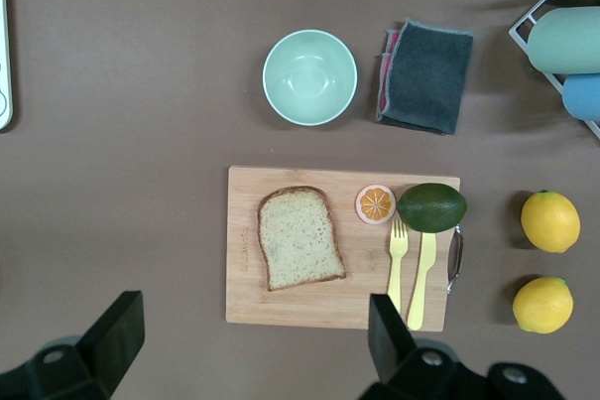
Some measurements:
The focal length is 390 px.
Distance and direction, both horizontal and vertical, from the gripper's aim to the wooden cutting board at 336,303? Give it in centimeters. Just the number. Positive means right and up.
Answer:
(9.1, -19.4)
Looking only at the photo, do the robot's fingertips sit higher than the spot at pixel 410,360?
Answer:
yes
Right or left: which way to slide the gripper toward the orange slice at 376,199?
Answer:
right
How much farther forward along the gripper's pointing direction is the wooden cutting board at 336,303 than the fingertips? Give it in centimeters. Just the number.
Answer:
38.4
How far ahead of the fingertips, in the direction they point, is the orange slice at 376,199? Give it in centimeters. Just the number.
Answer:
37.4
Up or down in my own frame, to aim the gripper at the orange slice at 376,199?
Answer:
down
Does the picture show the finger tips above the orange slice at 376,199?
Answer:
no
